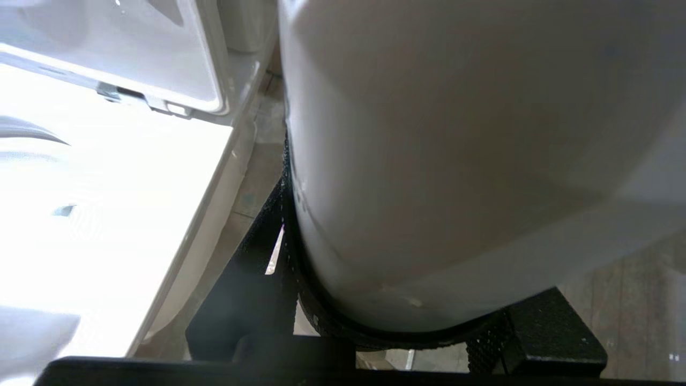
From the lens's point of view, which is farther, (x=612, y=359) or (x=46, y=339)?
(x=612, y=359)

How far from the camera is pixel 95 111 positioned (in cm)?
36.7

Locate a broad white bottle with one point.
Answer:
(456,161)

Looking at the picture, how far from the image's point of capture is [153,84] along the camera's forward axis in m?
0.347

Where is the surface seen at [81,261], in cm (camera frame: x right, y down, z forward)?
(-33.1, 8.7, 43.4)

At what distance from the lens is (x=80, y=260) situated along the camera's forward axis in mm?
434

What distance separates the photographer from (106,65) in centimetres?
33.1

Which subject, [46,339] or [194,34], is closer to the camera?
[194,34]

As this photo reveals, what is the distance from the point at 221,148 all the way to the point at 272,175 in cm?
44.6

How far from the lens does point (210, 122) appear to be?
0.405 m

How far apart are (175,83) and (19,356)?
36.7 centimetres

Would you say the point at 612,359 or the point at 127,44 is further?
the point at 612,359

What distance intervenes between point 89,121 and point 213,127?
0.123 m

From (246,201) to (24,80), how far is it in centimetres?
49.9

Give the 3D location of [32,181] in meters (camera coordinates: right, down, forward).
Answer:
(-0.404, -0.016, 0.446)

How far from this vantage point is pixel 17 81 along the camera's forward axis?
0.353m

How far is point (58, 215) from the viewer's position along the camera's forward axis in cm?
45.2

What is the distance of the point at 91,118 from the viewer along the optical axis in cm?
36.5
